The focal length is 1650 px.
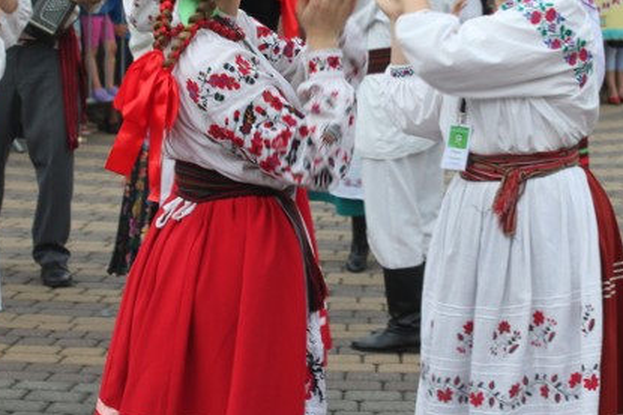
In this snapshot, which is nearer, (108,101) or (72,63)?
(72,63)

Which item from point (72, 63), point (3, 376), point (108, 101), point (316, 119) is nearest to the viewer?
point (316, 119)

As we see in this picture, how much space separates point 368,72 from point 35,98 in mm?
1756

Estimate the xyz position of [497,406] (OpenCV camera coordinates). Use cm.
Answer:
(51, 54, 449)

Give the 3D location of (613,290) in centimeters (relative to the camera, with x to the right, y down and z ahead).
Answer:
(85, 24, 464)

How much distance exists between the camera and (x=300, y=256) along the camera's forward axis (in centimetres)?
441

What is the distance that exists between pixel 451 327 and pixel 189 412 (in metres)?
0.77

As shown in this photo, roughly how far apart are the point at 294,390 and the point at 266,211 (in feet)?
1.56

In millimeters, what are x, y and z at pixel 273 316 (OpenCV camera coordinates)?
(-96, 281, 4290)

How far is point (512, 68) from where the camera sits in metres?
4.41

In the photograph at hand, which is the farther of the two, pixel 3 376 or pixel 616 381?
pixel 3 376

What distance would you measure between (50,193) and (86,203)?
2.38m

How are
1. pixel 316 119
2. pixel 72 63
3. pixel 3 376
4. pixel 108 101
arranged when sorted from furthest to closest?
pixel 108 101, pixel 72 63, pixel 3 376, pixel 316 119

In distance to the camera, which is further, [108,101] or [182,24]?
[108,101]

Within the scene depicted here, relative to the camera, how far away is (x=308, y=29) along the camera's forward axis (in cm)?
427

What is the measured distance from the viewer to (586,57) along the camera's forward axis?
452 cm

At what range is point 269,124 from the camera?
13.8 ft

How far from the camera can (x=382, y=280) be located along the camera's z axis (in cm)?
881

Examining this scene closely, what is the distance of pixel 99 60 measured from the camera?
1411cm

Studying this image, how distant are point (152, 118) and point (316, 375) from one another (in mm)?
811

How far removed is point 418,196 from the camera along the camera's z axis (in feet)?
24.7

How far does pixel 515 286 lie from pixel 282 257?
2.17 feet

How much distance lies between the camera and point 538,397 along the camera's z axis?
4512 mm
